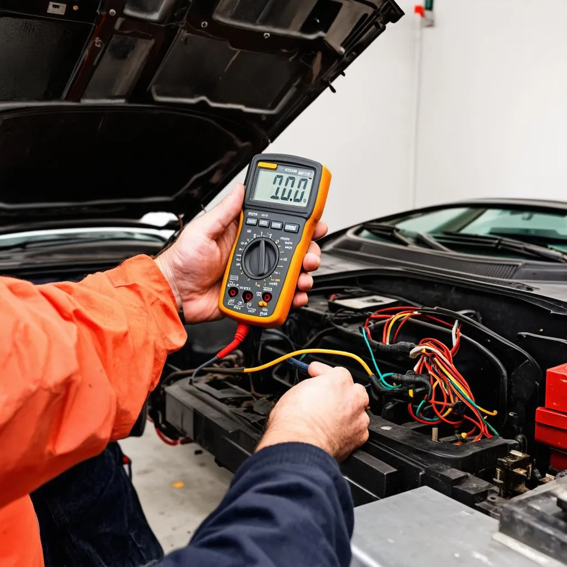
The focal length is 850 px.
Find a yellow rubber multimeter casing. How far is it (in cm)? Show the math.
Position in the image: (273, 237)
Edges: (248, 322), (297, 157)
Span in pixels = sqrt((297 - 248)^2 + (322 - 157)^2) = 172 px
True span ≈ 18.7 cm
Depth = focal length * true span / span in pixels = 850 * 18.7 / 172 = 92.4 cm
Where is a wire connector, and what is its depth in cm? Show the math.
Position in the image: (235, 340)
Edges: (218, 359), (248, 325)
Span in pixels = sqrt((248 - 218)^2 + (359 - 325)^2) = 45 px
True span ≈ 4.9 cm
Depth = focal length * true span / span in pixels = 850 * 4.9 / 45 = 92.6 cm
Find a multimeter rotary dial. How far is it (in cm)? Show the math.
Position in the image: (259, 258)
Edges: (250, 278), (269, 238)
Span in pixels = sqrt((269 - 250)^2 + (278 - 238)^2) = 44 px
True span ≈ 4.8 cm
Depth = focal length * true span / span in pixels = 850 * 4.8 / 44 = 92.7 cm
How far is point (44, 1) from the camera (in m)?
0.932
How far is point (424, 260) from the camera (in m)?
1.227
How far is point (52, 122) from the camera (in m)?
1.126
